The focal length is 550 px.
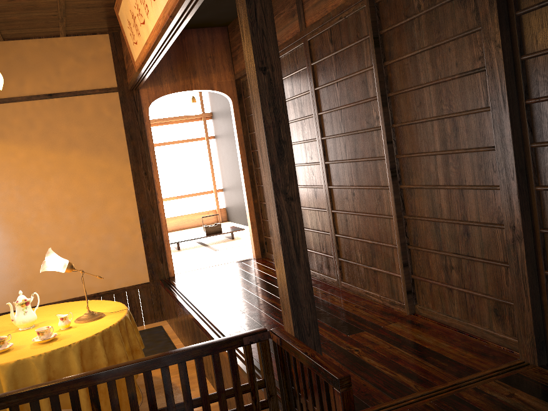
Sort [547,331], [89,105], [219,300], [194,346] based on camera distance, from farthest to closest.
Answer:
[89,105]
[219,300]
[547,331]
[194,346]

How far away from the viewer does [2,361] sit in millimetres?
2943

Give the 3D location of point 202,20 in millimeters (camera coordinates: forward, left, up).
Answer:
(5603, 733, 1884)

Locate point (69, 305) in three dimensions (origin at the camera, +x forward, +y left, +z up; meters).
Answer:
(4.08, 1.52, -0.74)

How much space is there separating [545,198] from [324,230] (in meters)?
2.28

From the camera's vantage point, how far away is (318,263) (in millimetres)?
4821

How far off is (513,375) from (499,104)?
1.22 meters

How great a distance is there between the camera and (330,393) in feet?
5.42

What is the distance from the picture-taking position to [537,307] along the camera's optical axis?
2.58 m

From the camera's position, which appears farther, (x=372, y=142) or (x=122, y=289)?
(x=122, y=289)

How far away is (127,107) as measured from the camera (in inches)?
223

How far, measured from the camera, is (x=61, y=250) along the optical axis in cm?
550

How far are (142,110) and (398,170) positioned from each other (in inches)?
126

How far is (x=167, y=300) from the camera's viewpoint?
5551 millimetres

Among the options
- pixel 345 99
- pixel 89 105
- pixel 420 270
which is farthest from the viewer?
pixel 89 105

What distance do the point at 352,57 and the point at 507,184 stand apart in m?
1.54

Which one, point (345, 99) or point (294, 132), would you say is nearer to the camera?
point (345, 99)

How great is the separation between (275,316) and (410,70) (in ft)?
6.20

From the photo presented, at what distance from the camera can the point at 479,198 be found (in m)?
2.87

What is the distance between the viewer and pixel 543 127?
2413 mm

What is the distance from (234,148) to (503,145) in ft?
22.9

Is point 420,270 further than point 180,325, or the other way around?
point 180,325

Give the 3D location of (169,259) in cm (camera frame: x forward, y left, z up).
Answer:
(588, 112, -57)
